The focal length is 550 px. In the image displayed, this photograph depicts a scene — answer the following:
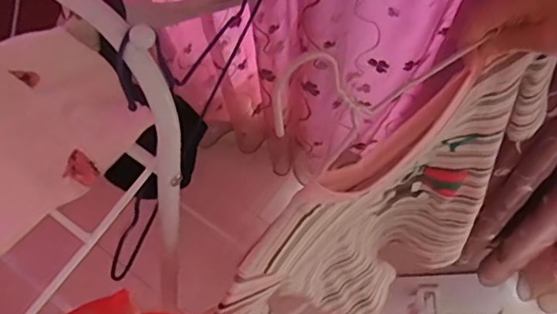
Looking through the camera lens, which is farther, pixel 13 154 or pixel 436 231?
pixel 436 231

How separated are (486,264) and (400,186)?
538mm

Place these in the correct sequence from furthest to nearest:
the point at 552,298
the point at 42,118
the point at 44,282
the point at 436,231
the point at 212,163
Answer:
the point at 212,163
the point at 552,298
the point at 436,231
the point at 42,118
the point at 44,282

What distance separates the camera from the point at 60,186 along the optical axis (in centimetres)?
41.2

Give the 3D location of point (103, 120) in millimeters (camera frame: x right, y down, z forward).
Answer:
(-131, -27, 421)

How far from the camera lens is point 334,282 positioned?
2.489 ft

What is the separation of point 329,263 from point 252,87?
0.558 meters

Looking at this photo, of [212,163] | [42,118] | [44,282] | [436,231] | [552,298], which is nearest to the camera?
[44,282]

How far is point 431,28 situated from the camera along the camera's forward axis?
842 mm

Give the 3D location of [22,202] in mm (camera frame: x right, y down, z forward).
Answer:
(-185, 33, 410)

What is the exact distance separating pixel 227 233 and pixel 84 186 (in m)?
0.950

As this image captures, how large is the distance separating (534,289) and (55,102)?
1041 mm

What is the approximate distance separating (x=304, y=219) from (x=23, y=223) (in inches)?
8.19

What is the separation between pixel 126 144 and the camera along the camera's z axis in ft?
1.369

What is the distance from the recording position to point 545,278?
1084mm

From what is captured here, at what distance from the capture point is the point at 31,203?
409 mm

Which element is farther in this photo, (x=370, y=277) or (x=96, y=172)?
(x=370, y=277)

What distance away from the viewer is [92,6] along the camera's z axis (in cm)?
34.8

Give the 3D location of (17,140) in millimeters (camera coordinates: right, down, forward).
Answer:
(-196, -12, 428)

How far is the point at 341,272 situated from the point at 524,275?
23.55 inches

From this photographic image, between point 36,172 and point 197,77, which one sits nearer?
point 36,172

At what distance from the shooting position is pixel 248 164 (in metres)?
1.350

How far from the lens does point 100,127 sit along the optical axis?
421 mm
